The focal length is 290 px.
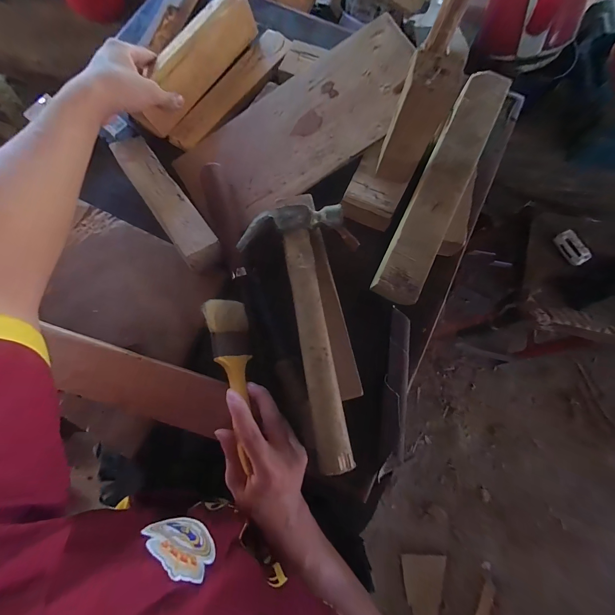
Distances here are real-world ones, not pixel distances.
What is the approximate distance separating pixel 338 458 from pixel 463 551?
0.983 m

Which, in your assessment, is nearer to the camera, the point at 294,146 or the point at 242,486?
the point at 242,486

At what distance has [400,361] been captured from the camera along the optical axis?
343mm

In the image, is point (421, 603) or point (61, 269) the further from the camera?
point (421, 603)

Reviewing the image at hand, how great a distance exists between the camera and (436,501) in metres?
0.981

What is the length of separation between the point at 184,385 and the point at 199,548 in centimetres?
14.9

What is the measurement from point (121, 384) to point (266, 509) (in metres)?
0.192

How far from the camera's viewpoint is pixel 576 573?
897mm

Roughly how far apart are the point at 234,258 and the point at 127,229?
0.140m

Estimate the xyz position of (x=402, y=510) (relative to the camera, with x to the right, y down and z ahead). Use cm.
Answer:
(32.1, 68.4, 97.4)

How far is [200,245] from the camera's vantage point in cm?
32.2

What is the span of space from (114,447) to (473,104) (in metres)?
0.572

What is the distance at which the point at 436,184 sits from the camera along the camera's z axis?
1.048 ft

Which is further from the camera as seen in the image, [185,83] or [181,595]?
[185,83]

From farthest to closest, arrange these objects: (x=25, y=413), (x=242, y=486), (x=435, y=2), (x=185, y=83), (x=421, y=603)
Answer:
(x=421, y=603) → (x=435, y=2) → (x=185, y=83) → (x=242, y=486) → (x=25, y=413)

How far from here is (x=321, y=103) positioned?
1.241ft

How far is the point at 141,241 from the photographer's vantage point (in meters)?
0.359

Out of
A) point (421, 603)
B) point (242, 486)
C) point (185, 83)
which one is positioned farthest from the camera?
point (421, 603)

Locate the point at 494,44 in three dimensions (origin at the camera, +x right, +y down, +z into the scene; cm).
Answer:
(35.2, -49.5, 54.4)

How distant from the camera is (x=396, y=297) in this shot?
0.295 m

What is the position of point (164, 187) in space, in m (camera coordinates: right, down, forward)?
(-0.171, -0.144, 0.346)

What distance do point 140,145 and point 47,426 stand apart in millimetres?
331

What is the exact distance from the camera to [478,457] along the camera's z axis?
1.021m
